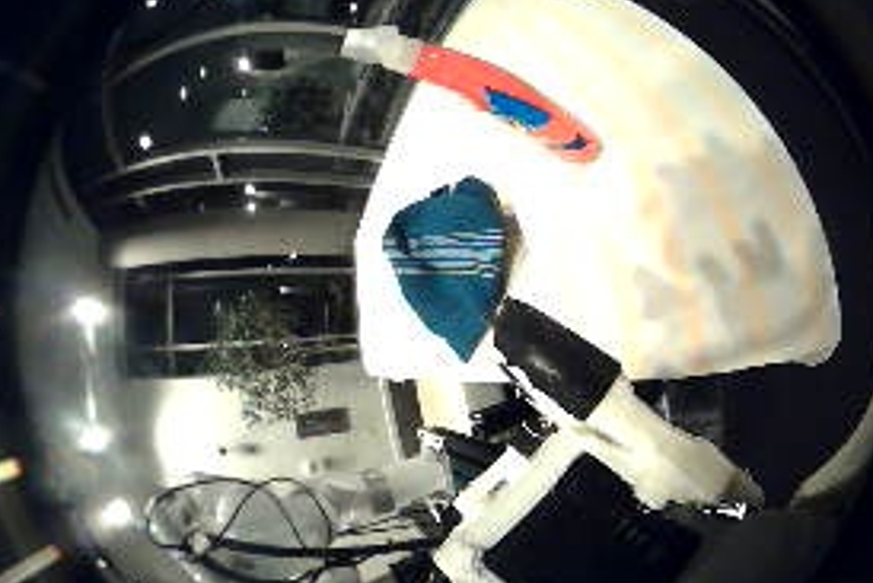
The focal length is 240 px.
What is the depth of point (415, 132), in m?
0.685
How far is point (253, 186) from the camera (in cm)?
229.1
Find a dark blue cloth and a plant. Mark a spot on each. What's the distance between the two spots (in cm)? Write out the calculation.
Dark blue cloth: pixel (444, 243), depth ≈ 36.1 cm
Plant: pixel (259, 358), depth ≈ 176.2 cm
Difference in the image plane ≈ 185.9 cm
Depth difference = 176.2 - 36.1 = 140.1 cm
Total distance = sqrt(difference in the image plane^2 + depth difference^2) = sqrt(185.9^2 + 140.1^2) = 232.8 cm
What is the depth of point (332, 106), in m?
2.207
